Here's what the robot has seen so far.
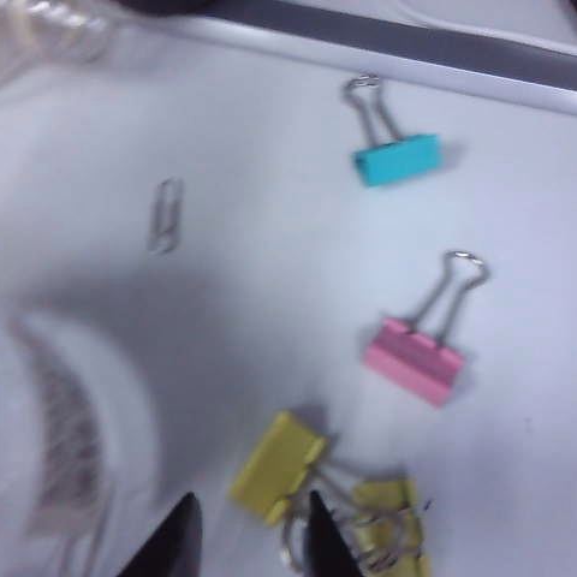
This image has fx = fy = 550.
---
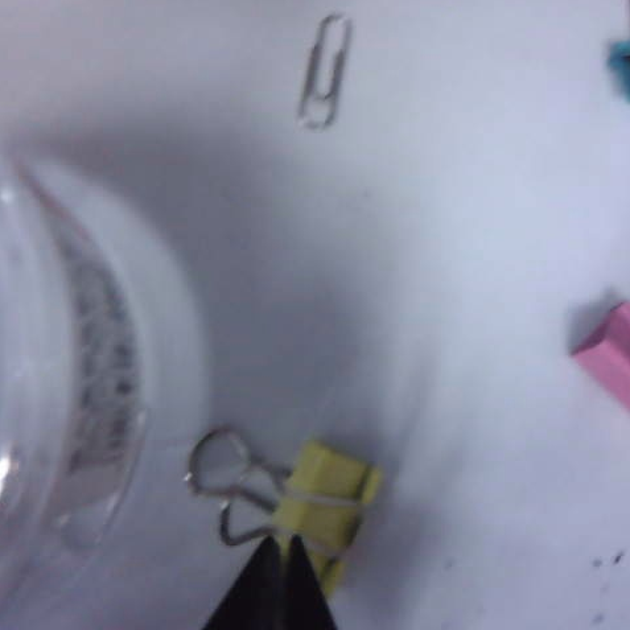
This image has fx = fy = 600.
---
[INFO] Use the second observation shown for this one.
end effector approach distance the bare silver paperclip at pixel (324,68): 8.5 cm
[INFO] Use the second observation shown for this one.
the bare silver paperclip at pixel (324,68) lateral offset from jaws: right by 0.3 cm
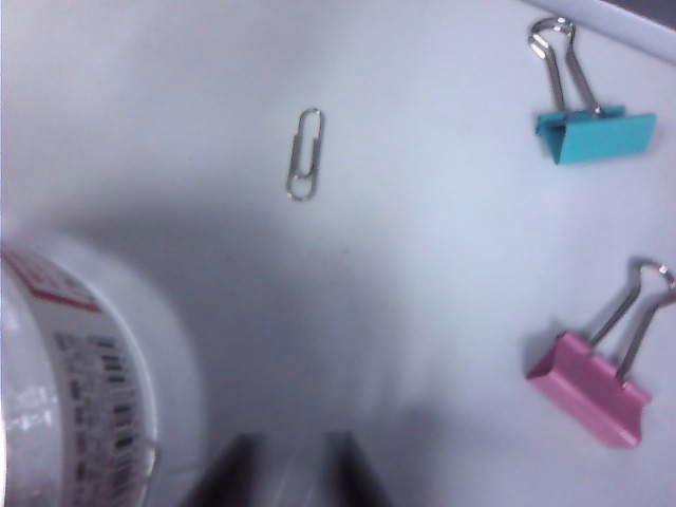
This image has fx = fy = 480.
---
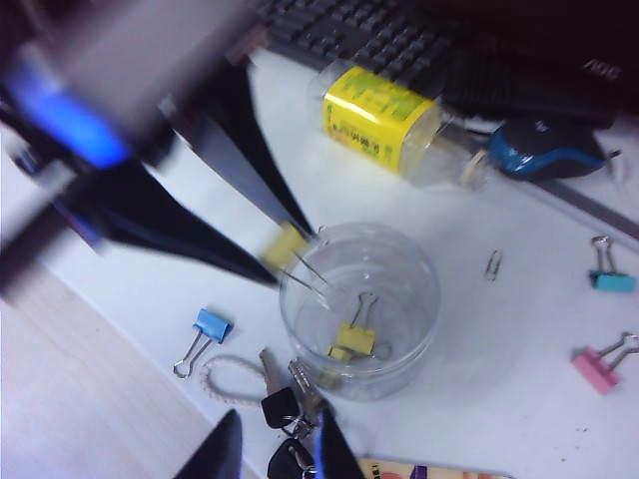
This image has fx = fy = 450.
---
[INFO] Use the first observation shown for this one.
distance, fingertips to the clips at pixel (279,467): 5.3 cm
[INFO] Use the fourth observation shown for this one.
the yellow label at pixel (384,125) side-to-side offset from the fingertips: right by 5.1 cm
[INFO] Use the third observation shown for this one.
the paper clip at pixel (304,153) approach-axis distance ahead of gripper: 6.9 cm
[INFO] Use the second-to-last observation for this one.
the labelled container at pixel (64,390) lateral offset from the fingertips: left by 3.5 cm
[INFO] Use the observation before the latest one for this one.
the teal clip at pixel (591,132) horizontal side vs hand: right
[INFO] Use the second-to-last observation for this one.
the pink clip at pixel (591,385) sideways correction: right by 6.8 cm
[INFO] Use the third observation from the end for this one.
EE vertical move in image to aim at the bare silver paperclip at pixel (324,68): up
